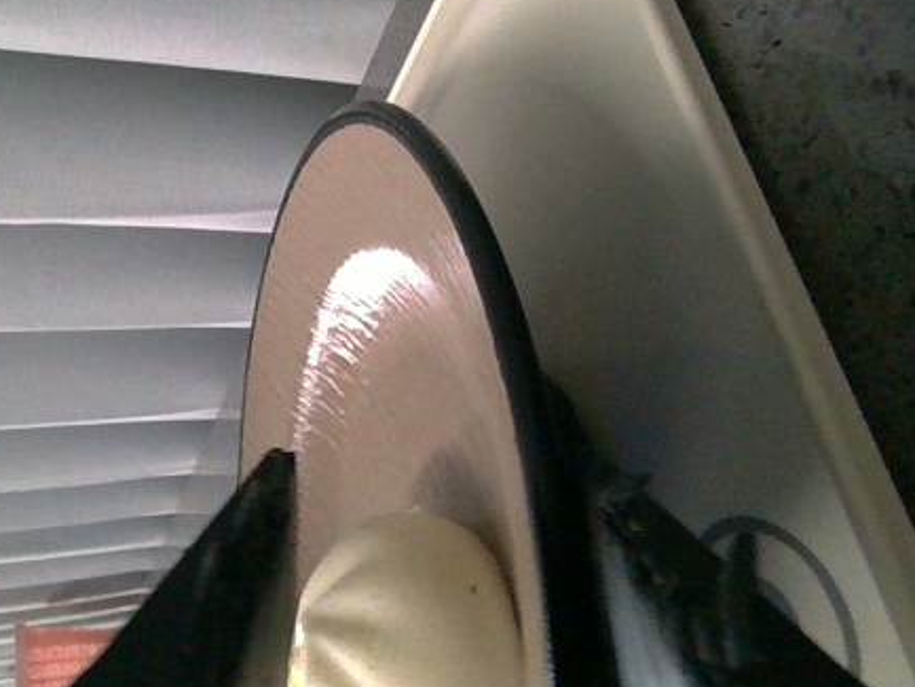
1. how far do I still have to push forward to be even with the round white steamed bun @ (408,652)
15 mm.
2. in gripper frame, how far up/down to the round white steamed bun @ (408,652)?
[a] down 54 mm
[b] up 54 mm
[a]
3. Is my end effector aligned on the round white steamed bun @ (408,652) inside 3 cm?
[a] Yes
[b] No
[b]
